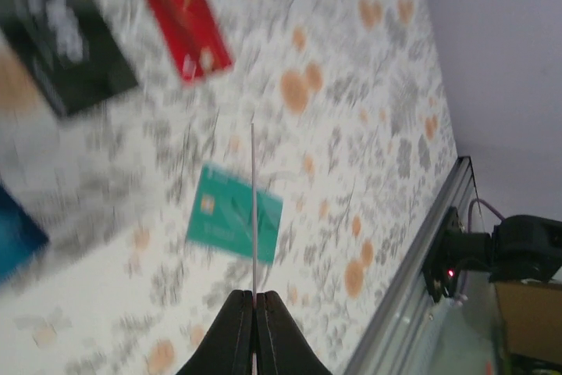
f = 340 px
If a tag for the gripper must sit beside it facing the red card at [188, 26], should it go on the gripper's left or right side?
Left.

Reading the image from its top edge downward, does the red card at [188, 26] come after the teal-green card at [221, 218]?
No.

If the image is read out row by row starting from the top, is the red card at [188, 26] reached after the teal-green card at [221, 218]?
No.

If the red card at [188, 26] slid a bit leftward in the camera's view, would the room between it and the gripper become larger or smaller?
Larger.

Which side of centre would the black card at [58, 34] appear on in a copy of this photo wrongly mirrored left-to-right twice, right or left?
Left.

